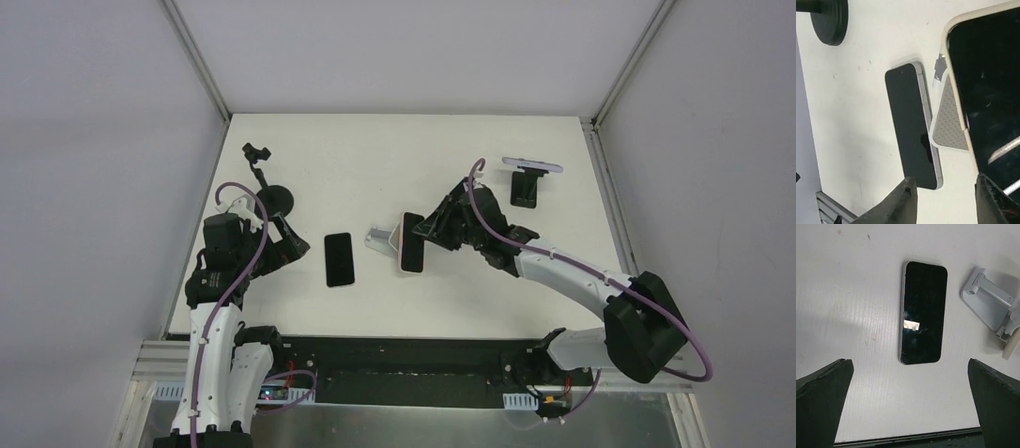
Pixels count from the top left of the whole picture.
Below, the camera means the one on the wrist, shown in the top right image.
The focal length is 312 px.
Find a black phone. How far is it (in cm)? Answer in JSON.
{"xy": [913, 126], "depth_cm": 36.4}
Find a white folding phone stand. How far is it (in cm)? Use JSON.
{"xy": [949, 117], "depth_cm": 20.7}
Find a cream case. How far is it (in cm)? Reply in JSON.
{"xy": [1019, 104], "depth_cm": 18.2}
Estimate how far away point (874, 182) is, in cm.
49.0
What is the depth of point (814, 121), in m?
0.65
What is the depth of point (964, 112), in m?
0.18
